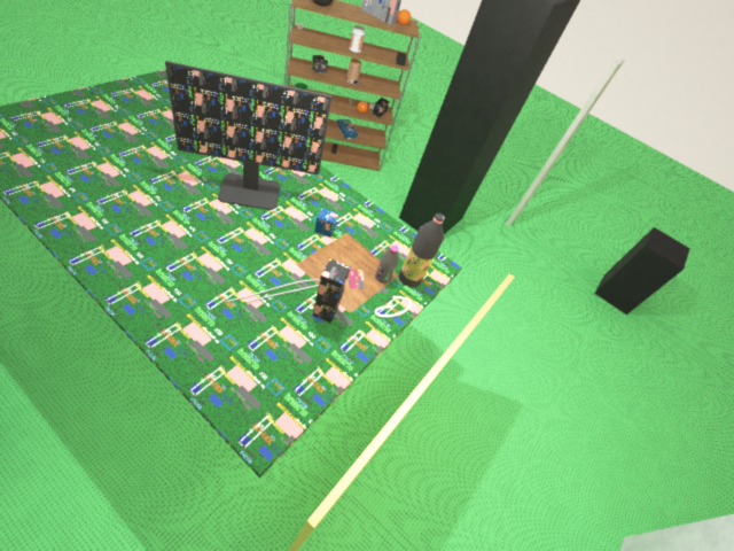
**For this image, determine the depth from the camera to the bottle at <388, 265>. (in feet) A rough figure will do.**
5 feet

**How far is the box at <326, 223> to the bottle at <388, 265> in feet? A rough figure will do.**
1 foot

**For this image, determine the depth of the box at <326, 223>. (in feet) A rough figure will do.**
5 feet

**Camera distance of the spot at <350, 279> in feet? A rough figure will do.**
5 feet

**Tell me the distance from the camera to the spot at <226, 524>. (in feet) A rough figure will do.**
5 feet

